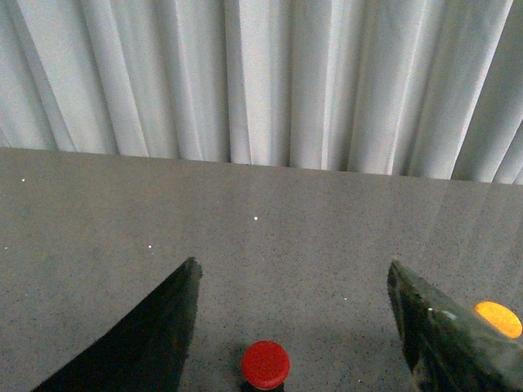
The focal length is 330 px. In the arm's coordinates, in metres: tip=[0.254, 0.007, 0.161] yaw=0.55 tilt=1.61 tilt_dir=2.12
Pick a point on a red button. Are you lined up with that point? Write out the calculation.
Red button: pixel (265, 364)
Going straight down, the gripper lands: below the picture
Offset right in the picture ~ -0.001 m
Offset up in the picture ~ 0.082 m
Picture right, in the arm's axes = (cos(yaw), sin(yaw)) = (cos(0.55), sin(0.55)) = (0.853, 0.523)
Picture up, in the arm's axes = (-sin(yaw), cos(yaw)) = (-0.523, 0.853)
Move = offset right * picture right + offset up * picture up = -0.001 * (0.853, 0.523) + 0.082 * (-0.523, 0.853) = (-0.044, 0.069) m
New position = tip + move = (0.254, 0.007) + (-0.044, 0.069) = (0.210, 0.076) m
Length of the move = sqrt((-0.044)**2 + 0.069**2) = 0.082 m
Lined up (within 0.02 m)? 0.082 >= 0.02, so no
